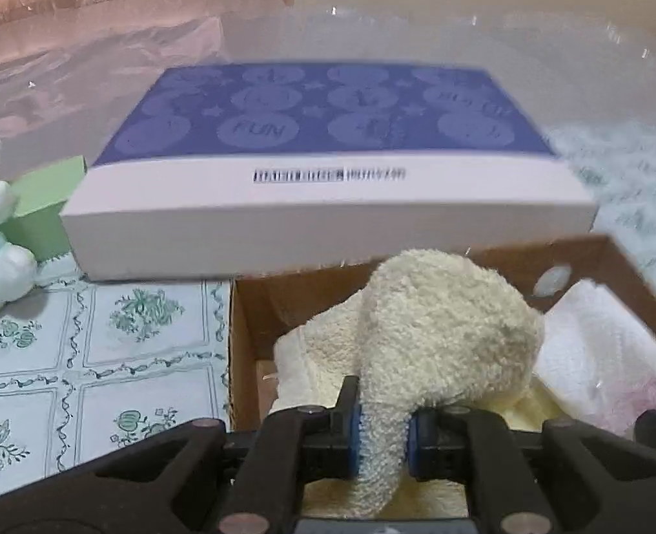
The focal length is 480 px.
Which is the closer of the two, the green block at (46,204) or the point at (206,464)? point at (206,464)
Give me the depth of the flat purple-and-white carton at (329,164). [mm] 313
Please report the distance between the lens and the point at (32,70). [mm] 728
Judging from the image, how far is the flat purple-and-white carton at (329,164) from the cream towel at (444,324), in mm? 210
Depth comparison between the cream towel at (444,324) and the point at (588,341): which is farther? point at (588,341)
